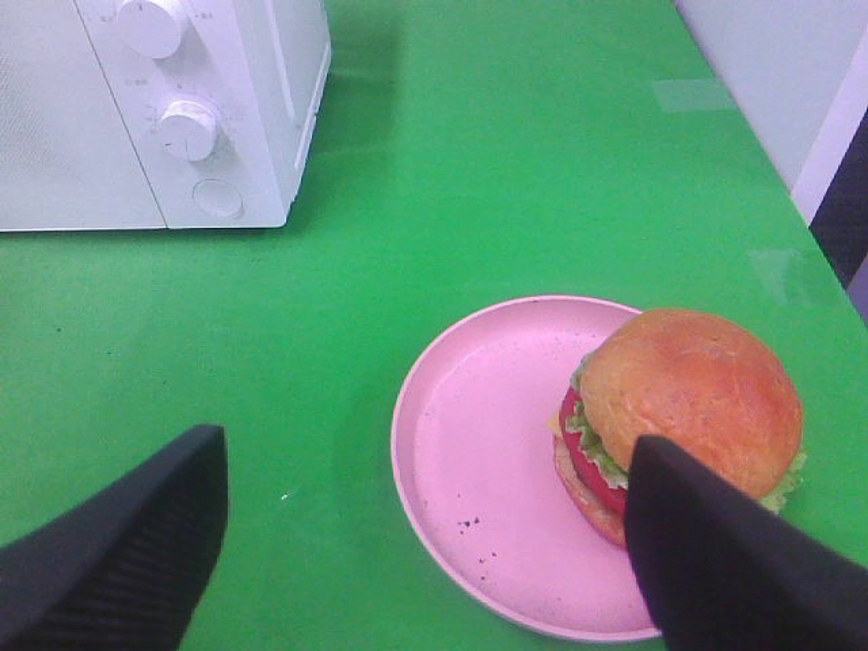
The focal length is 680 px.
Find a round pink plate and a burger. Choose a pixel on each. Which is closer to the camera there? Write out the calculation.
Round pink plate: pixel (475, 461), depth ~ 39.4 cm
Burger: pixel (684, 406), depth ~ 31.4 cm
Depths: 31.4 < 39.4
Closer: burger
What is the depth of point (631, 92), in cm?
65.8
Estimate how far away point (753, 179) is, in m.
0.567
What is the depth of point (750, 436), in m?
0.311
